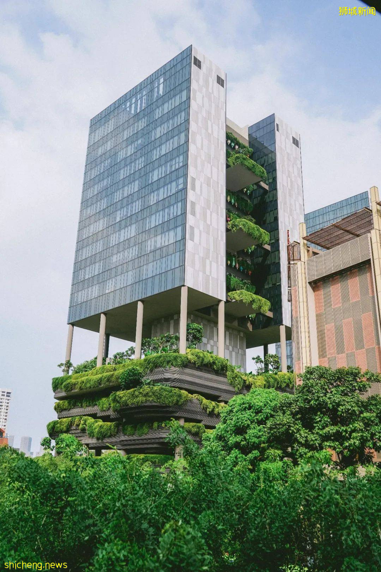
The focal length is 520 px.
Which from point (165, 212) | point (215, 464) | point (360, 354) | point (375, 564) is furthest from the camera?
point (165, 212)

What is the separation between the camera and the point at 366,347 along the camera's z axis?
1478 inches

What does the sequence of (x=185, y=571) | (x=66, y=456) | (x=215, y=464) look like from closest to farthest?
1. (x=185, y=571)
2. (x=215, y=464)
3. (x=66, y=456)

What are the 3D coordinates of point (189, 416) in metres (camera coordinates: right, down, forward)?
(-0.09, 12.70, 50.94)

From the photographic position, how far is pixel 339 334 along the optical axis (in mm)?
39656

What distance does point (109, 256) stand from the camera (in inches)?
2704

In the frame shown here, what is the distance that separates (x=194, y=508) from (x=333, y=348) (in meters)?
28.2

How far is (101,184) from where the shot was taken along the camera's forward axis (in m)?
76.0

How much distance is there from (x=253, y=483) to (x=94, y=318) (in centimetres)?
5542

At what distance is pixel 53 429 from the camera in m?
62.8

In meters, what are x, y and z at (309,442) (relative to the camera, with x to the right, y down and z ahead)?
(6.90, 9.10, 30.39)

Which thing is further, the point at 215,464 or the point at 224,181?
the point at 224,181

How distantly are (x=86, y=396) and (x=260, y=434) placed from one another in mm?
33106

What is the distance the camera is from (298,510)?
12.8 metres

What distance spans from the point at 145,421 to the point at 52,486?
40313 mm

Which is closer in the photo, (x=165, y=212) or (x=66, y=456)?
(x=66, y=456)

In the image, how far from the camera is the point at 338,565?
1123 cm

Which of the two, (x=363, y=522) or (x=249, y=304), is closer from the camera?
(x=363, y=522)

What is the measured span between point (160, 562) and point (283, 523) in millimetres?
4428

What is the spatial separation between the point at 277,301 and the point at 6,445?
53.3 m

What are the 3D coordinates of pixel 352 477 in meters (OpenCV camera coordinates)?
(4.27, 5.03, 13.76)

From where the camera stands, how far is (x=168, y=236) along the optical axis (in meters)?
60.4

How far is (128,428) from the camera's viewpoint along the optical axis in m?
52.5
